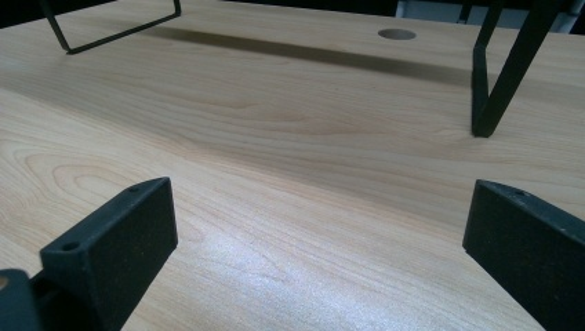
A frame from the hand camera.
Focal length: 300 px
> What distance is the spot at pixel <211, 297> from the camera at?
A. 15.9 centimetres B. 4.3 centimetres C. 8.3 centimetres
A
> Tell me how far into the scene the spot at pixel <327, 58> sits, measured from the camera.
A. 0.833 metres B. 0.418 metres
B
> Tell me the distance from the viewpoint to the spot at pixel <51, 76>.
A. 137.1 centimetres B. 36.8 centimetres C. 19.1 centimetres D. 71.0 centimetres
B
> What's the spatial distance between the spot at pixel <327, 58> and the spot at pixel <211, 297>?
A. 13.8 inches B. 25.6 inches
A
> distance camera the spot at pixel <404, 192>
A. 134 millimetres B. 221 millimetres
B
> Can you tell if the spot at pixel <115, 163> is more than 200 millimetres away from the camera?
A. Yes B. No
A
